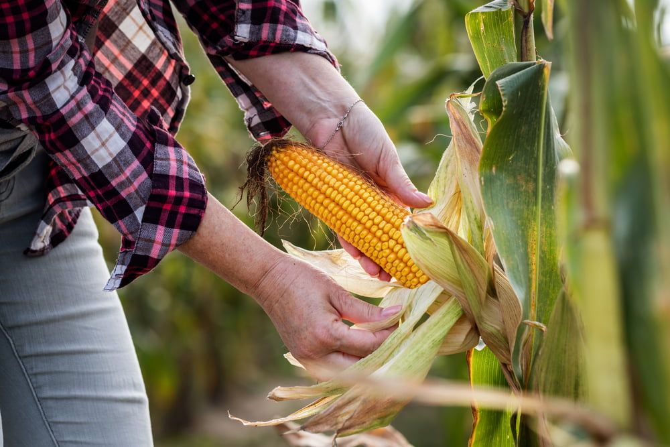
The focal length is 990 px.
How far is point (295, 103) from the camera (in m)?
0.910
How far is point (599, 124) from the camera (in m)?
0.496
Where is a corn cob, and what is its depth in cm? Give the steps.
Position in the image: (345, 206)
Edge pixels: (270, 143), (427, 277)
Size in pixels = √((427 - 270)² + (277 - 143)²) = 206 px
Real size ≈ 17.0 cm
Distance = focal length · real size / size in pixels = 990 · 17.0 / 206 = 81.7 cm
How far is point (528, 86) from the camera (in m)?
0.729
